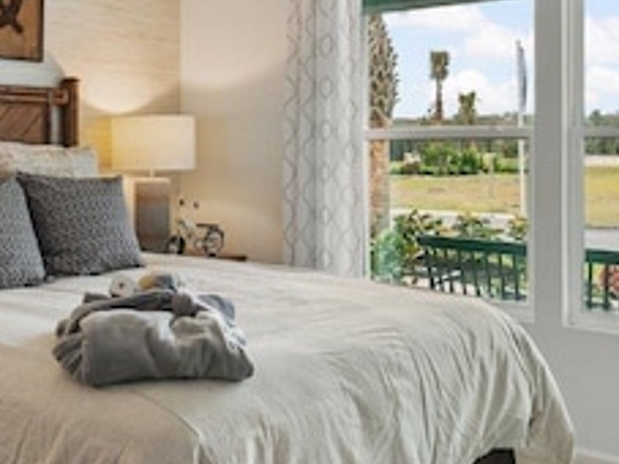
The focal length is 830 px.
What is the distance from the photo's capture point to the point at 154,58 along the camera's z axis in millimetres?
4516

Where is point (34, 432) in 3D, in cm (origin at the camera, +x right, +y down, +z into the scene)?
(-56, 41, 165)

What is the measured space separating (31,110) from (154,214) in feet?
2.60

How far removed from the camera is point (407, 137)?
418cm

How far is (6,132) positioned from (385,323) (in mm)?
2218

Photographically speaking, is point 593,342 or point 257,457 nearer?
point 257,457

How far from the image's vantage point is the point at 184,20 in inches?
184

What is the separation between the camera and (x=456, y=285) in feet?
13.5

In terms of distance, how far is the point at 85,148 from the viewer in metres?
3.70

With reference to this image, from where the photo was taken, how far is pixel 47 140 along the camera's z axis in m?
3.90

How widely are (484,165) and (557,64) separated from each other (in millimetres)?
557

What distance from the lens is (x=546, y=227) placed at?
373 cm

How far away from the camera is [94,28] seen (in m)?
4.14

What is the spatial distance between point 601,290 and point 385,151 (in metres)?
1.17

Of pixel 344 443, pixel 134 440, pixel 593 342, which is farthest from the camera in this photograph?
pixel 593 342

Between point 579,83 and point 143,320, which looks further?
point 579,83

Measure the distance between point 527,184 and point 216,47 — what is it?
1.82 meters

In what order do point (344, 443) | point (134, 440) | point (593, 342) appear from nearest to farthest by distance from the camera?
point (134, 440) < point (344, 443) < point (593, 342)

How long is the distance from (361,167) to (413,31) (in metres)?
0.72

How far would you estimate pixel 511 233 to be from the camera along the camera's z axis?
394cm

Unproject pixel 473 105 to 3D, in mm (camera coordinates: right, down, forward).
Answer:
(732, -595, 3999)

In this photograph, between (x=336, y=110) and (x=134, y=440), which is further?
(x=336, y=110)

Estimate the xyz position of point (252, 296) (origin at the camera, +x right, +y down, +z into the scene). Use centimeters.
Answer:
(-19, 20, 263)
